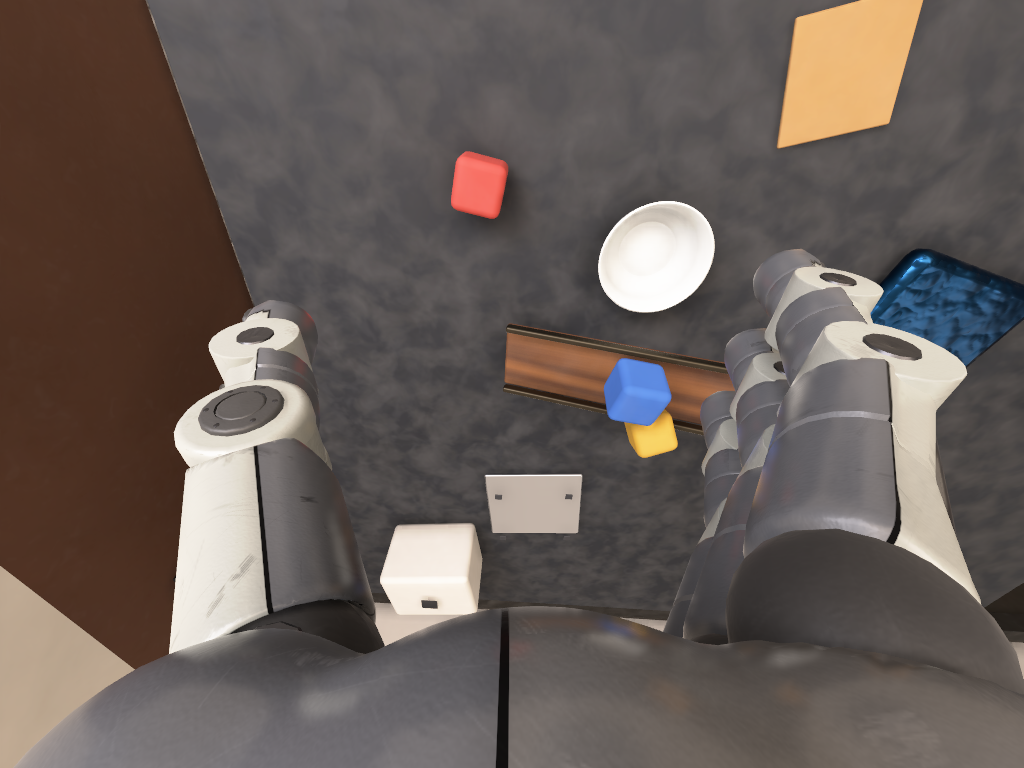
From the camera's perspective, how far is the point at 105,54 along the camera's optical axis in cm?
81.4

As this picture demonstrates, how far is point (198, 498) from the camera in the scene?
3.10 inches

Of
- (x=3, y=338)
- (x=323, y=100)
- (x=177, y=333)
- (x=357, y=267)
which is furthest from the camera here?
(x=177, y=333)

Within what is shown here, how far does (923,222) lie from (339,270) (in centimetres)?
66.5

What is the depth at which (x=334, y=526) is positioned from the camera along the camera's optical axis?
0.079 meters

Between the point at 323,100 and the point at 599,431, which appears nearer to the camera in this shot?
the point at 323,100

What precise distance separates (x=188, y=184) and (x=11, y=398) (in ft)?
2.096

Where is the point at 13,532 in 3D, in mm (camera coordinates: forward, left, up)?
(712, 883, -263)

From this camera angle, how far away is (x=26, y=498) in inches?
28.65

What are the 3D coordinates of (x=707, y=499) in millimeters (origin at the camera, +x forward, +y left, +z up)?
(135, -66, -39)

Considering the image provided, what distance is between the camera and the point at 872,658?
0.035m

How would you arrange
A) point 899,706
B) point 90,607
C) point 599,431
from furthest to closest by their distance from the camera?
1. point 90,607
2. point 599,431
3. point 899,706

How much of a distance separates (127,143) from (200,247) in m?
0.266

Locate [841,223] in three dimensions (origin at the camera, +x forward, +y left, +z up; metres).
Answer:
(0.442, -0.363, 0.177)

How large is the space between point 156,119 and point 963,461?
174.7 cm

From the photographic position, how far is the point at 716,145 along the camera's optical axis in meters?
0.403

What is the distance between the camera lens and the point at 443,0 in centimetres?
34.7

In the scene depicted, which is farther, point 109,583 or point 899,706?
point 109,583

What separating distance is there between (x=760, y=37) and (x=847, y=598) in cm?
49.0

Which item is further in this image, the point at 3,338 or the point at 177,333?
the point at 177,333

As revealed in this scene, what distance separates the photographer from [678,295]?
1.499 feet

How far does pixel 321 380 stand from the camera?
0.595m

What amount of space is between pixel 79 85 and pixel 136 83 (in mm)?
142
